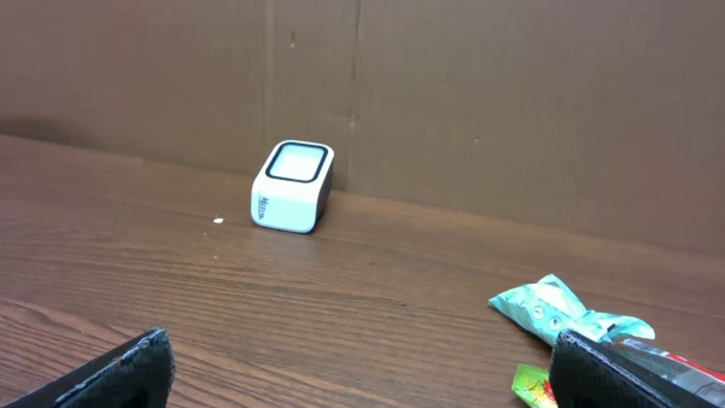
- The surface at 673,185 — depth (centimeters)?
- The camera is 54.5 centimeters from the surface at 673,185.
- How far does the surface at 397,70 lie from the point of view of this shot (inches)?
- Close to 22.9 inches.
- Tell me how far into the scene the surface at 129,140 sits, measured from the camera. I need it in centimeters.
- About 74.7 centimeters.
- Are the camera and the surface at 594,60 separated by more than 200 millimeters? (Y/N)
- Y
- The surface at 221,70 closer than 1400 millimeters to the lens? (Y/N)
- Y
